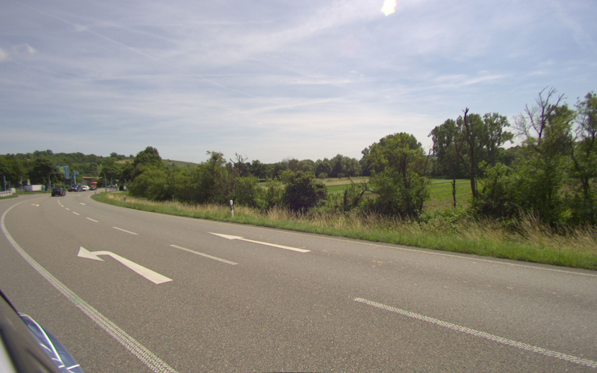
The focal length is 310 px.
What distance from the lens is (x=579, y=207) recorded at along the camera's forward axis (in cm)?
1144

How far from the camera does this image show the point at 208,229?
38.6 ft

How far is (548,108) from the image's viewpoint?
13.6 m

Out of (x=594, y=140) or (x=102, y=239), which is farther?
(x=594, y=140)

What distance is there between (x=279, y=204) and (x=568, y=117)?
52.9 feet

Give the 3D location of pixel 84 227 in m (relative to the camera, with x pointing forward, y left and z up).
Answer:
(12.80, 8.63, -1.69)

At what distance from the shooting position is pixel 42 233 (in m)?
11.4

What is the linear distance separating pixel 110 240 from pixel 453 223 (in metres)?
14.2

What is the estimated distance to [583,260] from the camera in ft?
19.3

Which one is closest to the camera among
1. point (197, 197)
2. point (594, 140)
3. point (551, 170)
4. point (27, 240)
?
point (27, 240)

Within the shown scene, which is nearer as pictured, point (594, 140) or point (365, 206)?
point (594, 140)

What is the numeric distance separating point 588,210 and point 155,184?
4228cm

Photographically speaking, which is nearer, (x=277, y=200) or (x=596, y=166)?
(x=596, y=166)

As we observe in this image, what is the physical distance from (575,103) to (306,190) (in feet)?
45.4

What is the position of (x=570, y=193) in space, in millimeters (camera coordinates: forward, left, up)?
(11168, -9942, -294)

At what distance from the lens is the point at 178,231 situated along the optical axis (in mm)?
11064

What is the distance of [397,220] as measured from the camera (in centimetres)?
1591

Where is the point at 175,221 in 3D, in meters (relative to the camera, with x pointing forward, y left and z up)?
(14.99, 5.71, -1.71)

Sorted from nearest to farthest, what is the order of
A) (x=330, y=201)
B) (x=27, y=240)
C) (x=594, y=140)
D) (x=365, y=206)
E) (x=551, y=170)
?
1. (x=27, y=240)
2. (x=551, y=170)
3. (x=594, y=140)
4. (x=365, y=206)
5. (x=330, y=201)

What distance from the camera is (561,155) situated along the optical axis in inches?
489

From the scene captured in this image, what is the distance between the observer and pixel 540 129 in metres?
14.3

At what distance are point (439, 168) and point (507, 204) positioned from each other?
4.09 metres

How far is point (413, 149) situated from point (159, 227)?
12.1 metres
